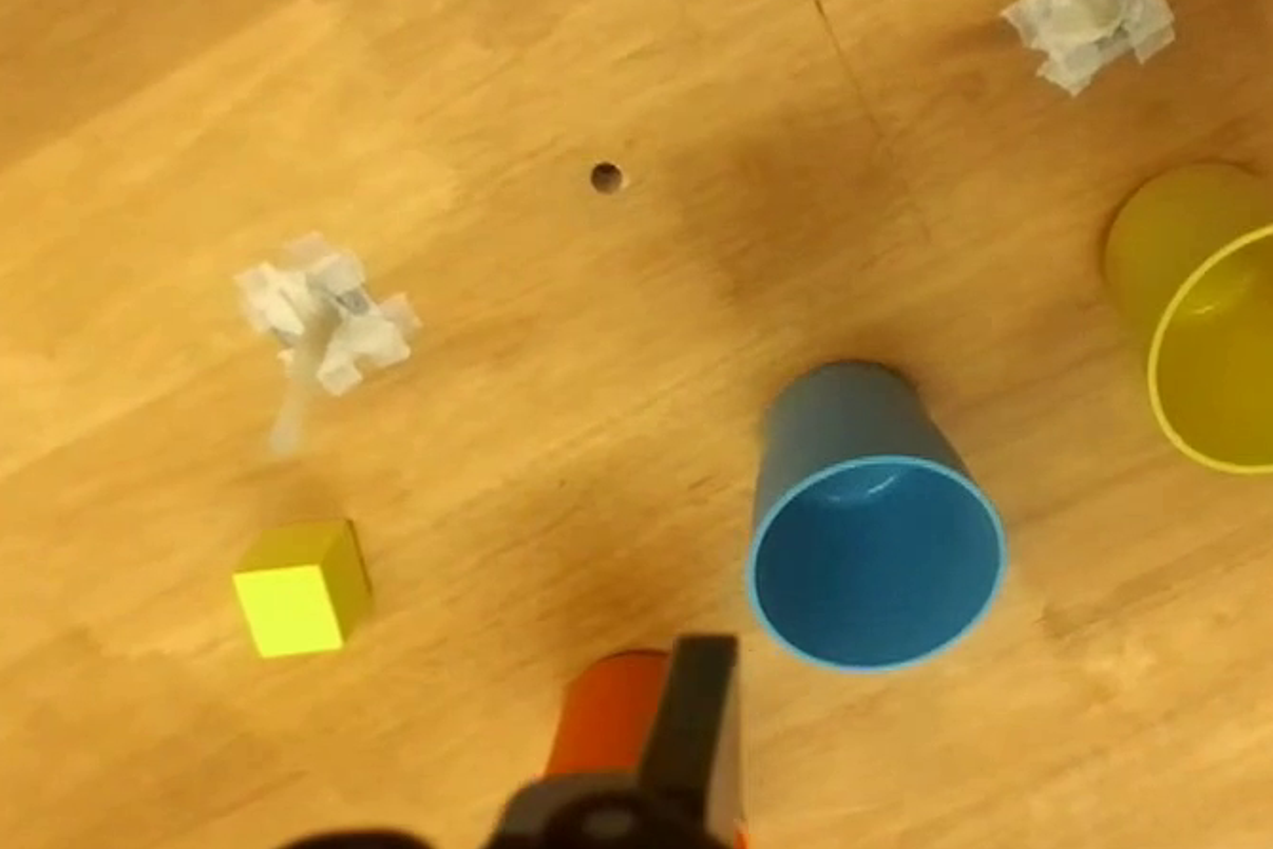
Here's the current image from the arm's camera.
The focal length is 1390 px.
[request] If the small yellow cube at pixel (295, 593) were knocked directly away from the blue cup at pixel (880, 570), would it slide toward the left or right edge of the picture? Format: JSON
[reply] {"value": "left"}
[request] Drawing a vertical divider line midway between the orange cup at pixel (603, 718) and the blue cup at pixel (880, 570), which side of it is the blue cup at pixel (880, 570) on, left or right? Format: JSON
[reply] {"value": "right"}
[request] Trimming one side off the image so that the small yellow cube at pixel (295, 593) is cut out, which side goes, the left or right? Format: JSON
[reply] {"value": "left"}
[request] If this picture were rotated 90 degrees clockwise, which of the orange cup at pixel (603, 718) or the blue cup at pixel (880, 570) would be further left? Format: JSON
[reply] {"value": "the orange cup"}
